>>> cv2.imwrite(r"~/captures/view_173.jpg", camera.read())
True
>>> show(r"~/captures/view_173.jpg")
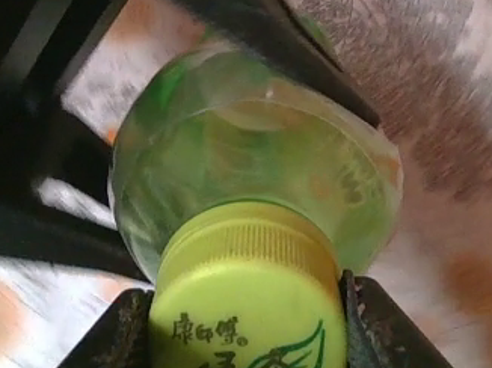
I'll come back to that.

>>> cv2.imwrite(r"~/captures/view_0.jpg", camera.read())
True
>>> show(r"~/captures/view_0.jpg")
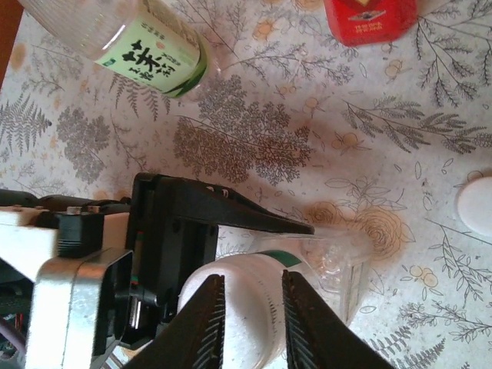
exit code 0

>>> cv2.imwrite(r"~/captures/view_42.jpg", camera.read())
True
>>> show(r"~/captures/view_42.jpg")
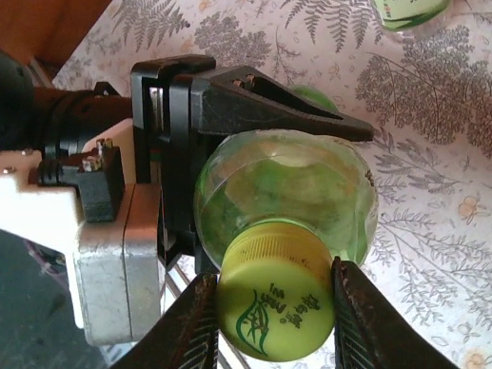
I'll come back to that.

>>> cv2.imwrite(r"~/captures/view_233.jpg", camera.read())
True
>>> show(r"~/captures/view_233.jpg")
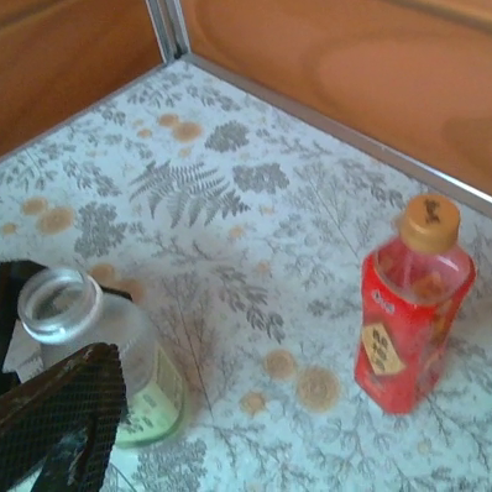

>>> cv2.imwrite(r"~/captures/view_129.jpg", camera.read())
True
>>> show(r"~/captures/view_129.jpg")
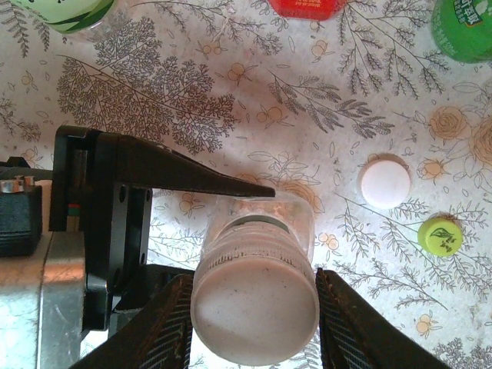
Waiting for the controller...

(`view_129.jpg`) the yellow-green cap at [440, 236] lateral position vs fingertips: right 150 millimetres
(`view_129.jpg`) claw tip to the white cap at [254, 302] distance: 11 millimetres
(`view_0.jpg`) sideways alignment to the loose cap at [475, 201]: right 146 millimetres
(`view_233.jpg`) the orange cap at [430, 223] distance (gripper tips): 166 millimetres
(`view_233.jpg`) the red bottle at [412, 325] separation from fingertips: 198 millimetres
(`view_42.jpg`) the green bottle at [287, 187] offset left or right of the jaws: right 5 millimetres
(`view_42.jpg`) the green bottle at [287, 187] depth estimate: 117 millimetres
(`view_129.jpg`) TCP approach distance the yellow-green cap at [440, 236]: 121 millimetres
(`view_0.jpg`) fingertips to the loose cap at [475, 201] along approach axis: 97 millimetres
